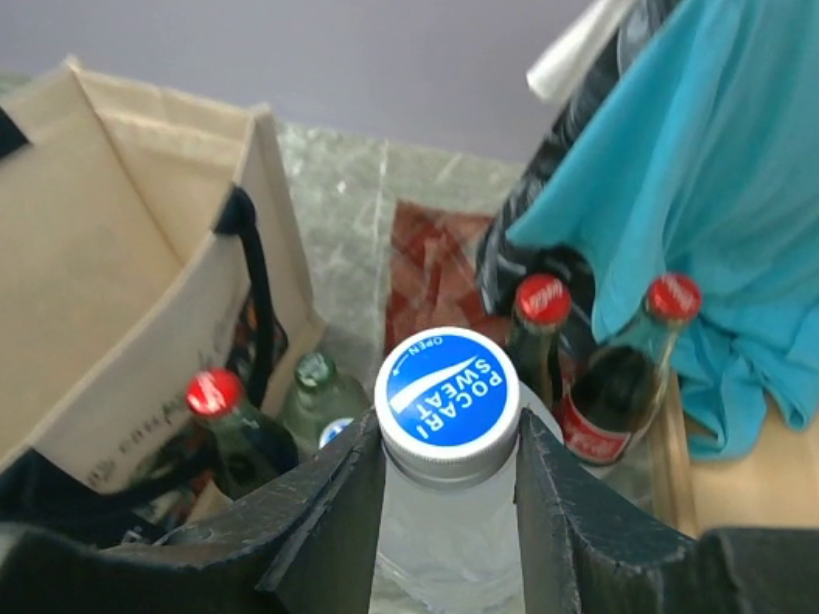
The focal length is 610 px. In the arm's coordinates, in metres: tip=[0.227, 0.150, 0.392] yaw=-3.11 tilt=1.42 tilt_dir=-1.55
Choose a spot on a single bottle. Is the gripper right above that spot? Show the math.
Single bottle: pixel (448, 389)
Spot straight below the gripper: (450, 426)
Error right in the image ~ -0.001 m
Error up in the image ~ -0.001 m
Image right, in the arm's axes = (cos(yaw), sin(yaw)) = (cos(-3.11), sin(-3.11)) = (-1.000, -0.032)
Image up, in the arm's axes = (-sin(yaw), cos(yaw)) = (0.032, -1.000)
Move = error right * image right + error up * image up = -0.001 * (-1.000, -0.032) + (-0.001) * (0.032, -1.000) = (0.001, 0.001) m
Target = tip + move = (0.227, 0.150) + (0.001, 0.001) = (0.228, 0.151) m
Length of the move = sqrt(0.001**2 + 0.001**2) = 0.001 m
Lined up (within 0.02 m)? 0.001 < 0.02, so yes
